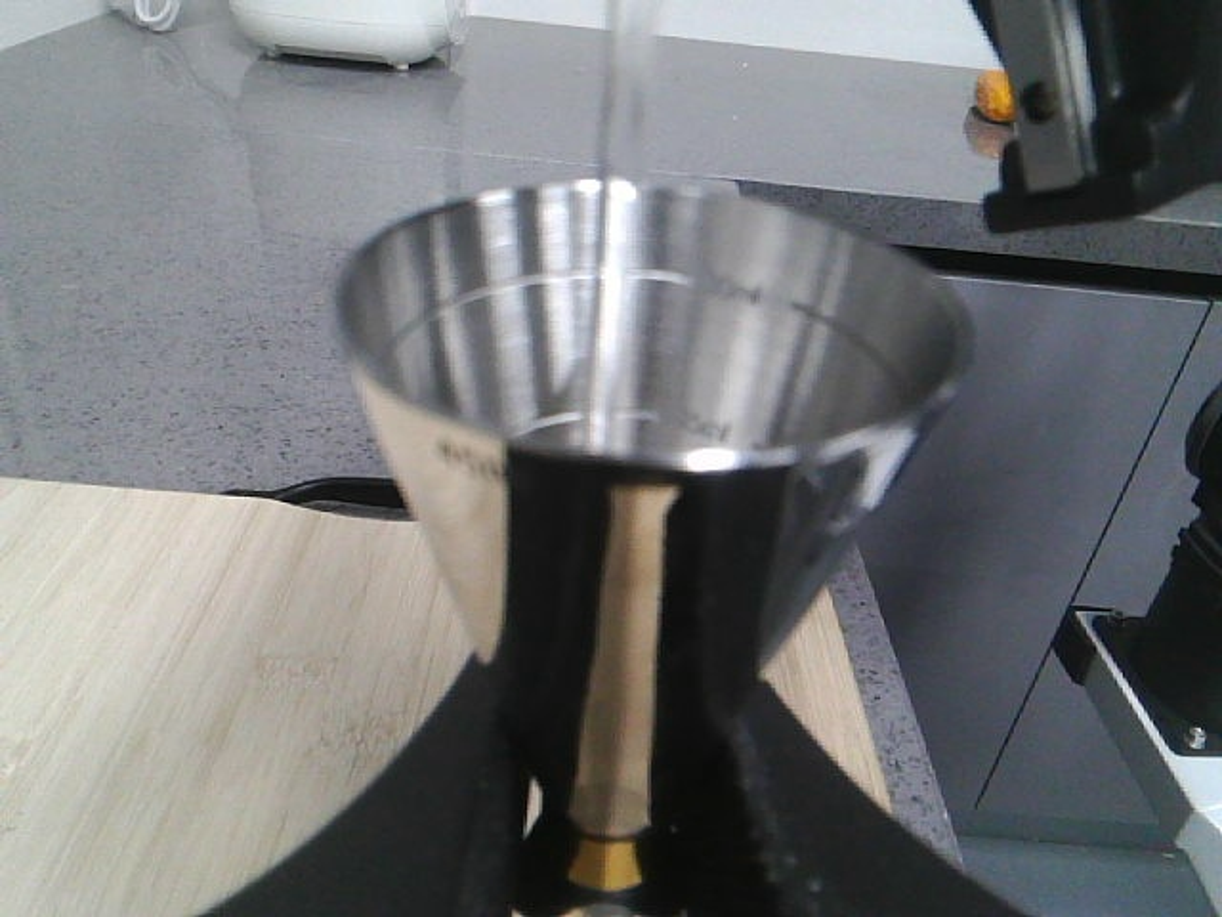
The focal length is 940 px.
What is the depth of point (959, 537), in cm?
92.9
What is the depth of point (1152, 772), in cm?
40.6
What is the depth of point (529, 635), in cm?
6.8
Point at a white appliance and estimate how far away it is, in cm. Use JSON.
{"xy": [401, 33], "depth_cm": 87.6}
